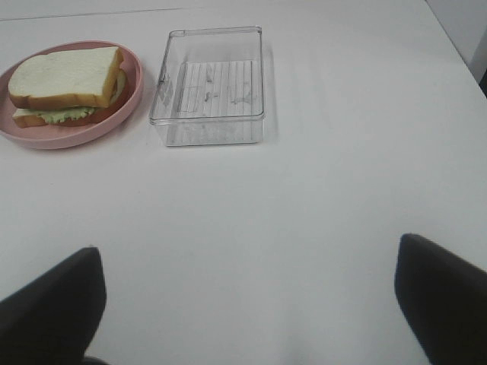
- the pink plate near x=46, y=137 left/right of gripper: left
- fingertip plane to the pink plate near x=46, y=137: 362 millimetres
